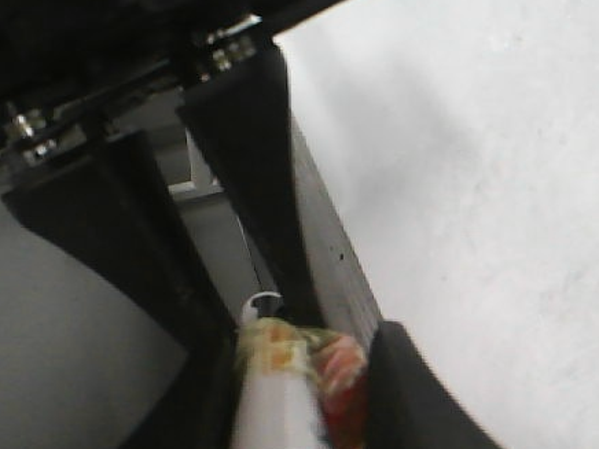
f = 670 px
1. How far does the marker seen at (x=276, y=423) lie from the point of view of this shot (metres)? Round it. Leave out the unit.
0.08
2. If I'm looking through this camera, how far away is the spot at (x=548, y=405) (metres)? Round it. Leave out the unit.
0.21
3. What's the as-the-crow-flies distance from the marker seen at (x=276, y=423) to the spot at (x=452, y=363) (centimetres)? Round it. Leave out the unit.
16
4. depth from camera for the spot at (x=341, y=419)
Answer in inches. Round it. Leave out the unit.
3
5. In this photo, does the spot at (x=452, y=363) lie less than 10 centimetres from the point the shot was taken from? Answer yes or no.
No
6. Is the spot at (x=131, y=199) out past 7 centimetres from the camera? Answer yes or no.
Yes
